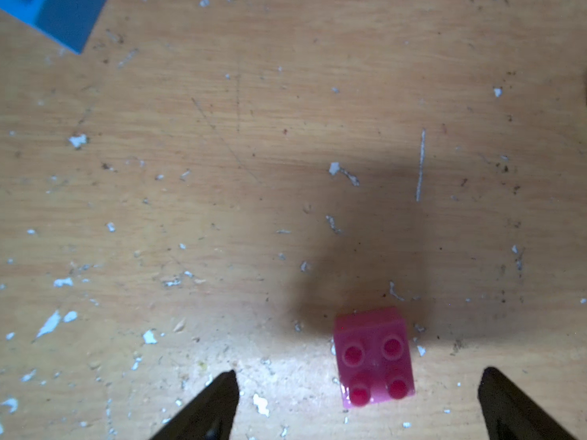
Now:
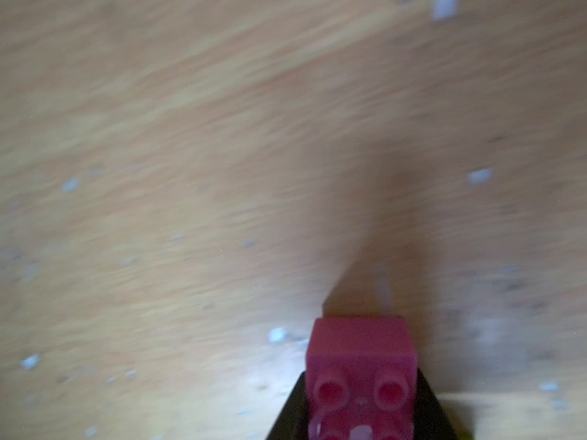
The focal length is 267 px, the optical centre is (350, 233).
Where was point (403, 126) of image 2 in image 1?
[459, 48]
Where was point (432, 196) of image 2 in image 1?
[467, 97]
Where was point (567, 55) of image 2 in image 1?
[550, 42]
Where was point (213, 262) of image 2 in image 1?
[301, 97]
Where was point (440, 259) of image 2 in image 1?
[463, 140]
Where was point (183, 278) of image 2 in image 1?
[271, 103]
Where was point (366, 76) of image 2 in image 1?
[444, 11]
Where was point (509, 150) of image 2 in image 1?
[514, 83]
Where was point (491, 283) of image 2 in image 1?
[490, 164]
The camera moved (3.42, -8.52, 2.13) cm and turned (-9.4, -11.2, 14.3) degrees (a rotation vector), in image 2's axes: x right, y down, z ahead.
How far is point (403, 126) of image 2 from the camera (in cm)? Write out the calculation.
In image 1: (459, 48)
Lens distortion: small, but non-square pixels can throw off triangulation
Estimated depth ≈ 8.1 cm
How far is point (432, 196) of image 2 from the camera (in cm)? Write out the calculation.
In image 1: (467, 97)
Lens distortion: small, but non-square pixels can throw off triangulation
Estimated depth ≈ 8.4 cm
